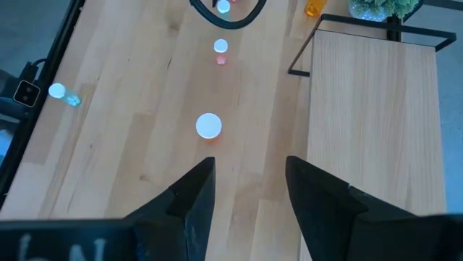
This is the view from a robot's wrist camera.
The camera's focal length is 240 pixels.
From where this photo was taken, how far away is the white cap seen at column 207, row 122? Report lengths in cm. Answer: ~41.9 cm
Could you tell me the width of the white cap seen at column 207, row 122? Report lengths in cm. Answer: ~4.5 cm
